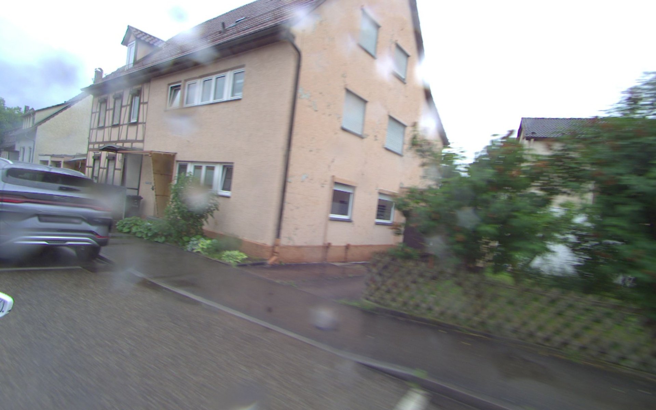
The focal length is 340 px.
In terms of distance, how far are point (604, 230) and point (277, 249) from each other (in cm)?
654

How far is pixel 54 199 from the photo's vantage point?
5392 millimetres

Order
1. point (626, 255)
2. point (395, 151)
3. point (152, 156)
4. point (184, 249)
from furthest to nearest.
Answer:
point (395, 151)
point (152, 156)
point (184, 249)
point (626, 255)

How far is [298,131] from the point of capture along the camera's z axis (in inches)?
353

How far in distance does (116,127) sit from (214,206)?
9724 mm

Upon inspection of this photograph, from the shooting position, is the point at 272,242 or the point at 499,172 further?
the point at 272,242

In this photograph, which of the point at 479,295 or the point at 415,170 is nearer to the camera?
the point at 479,295

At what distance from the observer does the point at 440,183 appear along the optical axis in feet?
19.4

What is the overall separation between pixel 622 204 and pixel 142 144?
1497 cm

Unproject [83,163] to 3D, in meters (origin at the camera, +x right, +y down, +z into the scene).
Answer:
(-15.39, -3.05, 21.13)

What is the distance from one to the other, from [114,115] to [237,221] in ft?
35.6

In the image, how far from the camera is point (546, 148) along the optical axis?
17.4 feet

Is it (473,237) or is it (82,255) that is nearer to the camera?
(473,237)

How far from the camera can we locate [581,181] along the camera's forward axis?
533 centimetres

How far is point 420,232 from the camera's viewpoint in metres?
6.64

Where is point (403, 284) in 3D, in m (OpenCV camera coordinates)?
(1.54, 1.42, 7.06)

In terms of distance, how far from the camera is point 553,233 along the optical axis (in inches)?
305

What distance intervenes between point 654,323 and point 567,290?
1004 mm

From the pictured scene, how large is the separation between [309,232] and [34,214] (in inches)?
239

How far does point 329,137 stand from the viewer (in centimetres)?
997

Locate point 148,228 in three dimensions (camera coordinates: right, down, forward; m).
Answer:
(-5.28, 0.40, 9.84)

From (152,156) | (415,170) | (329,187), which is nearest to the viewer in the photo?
(329,187)

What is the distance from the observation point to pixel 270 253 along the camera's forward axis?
8.64 metres
